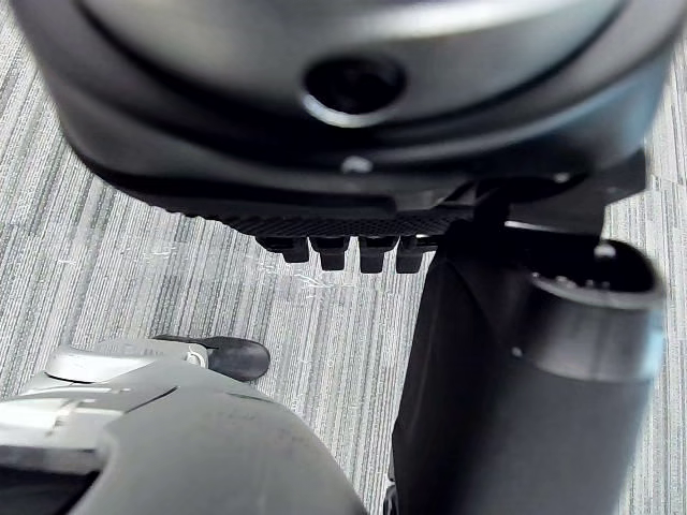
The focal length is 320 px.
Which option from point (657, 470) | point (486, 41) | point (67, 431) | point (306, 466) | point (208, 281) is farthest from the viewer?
point (657, 470)

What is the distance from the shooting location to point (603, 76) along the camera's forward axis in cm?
3.8

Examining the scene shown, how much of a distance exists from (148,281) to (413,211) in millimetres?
593

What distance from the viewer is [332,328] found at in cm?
57.9

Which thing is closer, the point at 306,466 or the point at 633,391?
the point at 633,391

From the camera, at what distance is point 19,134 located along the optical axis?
20.33 inches

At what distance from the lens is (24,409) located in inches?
4.25

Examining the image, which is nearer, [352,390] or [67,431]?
[67,431]

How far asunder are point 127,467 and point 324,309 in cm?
50.6

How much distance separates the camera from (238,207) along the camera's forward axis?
61 mm

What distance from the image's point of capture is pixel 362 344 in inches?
23.18

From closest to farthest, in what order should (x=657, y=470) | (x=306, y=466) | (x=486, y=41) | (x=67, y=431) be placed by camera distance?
(x=486, y=41)
(x=67, y=431)
(x=306, y=466)
(x=657, y=470)

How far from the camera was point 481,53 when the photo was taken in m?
0.040

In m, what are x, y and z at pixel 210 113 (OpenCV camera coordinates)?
(-0.021, -0.024, 0.046)

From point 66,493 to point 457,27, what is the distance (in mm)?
121

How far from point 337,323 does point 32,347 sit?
483 mm

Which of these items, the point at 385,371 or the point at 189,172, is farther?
the point at 385,371

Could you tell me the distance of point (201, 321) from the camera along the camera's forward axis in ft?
1.777

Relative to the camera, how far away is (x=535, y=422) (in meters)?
0.040

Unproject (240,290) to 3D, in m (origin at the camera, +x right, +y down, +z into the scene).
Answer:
(-0.205, 0.023, 0.557)

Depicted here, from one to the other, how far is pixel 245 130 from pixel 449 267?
0.128ft

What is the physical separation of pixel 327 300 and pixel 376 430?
25.0 centimetres

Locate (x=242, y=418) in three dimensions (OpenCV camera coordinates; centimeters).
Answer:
(-4.4, 5.3, 12.0)
